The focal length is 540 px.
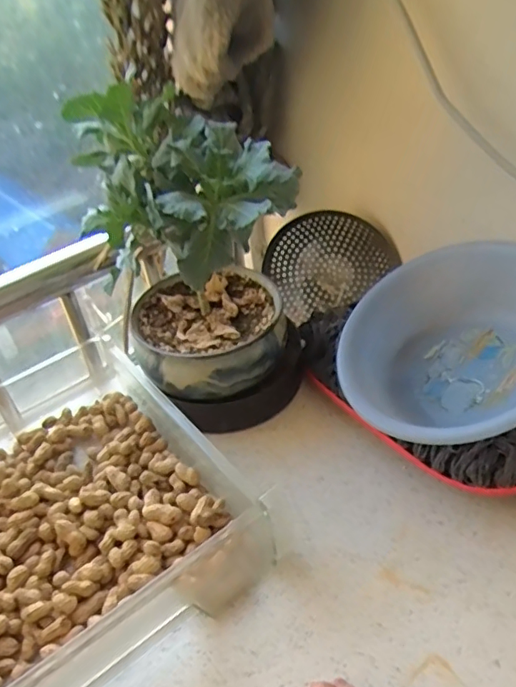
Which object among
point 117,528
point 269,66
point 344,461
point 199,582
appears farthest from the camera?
point 269,66

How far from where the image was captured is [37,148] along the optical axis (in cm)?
72.5

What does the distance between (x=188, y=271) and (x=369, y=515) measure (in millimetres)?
323

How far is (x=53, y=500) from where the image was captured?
614 mm

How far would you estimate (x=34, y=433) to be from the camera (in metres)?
0.692

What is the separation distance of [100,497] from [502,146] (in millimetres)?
539

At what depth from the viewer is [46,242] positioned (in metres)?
0.789

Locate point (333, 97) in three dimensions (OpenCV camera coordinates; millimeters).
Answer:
(95, -311, 688)

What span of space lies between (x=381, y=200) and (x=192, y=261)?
33.4cm

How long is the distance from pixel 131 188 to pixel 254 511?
307mm

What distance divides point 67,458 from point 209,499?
0.653 ft

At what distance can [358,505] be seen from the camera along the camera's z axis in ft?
1.941

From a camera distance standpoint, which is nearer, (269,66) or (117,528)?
(117,528)

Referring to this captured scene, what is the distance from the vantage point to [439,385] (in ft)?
1.968

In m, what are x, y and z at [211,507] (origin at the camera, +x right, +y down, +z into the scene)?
(-0.048, 0.172, 0.570)

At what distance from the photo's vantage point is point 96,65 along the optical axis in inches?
27.33

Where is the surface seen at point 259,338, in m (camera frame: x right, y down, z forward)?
(0.001, -0.006, 0.645)

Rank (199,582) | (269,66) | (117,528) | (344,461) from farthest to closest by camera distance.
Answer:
(269,66) > (344,461) > (117,528) > (199,582)

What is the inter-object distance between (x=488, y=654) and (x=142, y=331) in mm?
489

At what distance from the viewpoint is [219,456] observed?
0.609 metres

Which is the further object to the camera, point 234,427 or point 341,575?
point 234,427

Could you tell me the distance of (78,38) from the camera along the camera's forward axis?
0.669 m
